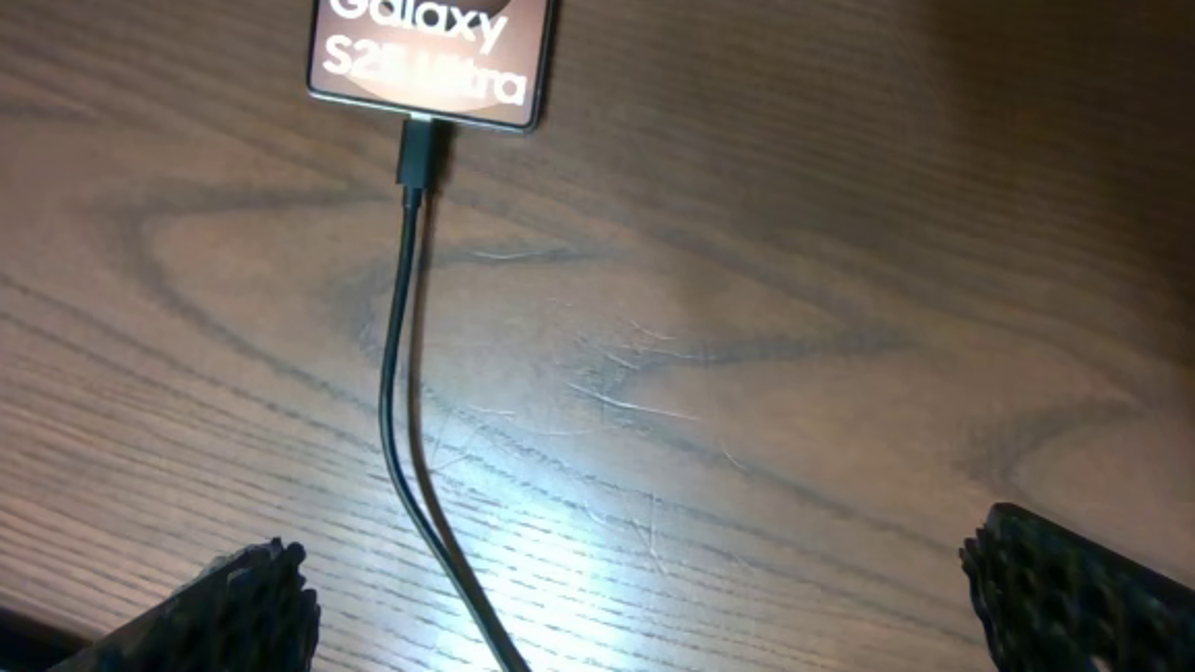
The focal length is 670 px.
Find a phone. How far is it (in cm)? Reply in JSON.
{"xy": [426, 38], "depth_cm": 23.2}
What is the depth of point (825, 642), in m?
0.237
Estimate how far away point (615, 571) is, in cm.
24.2
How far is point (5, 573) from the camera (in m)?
0.263
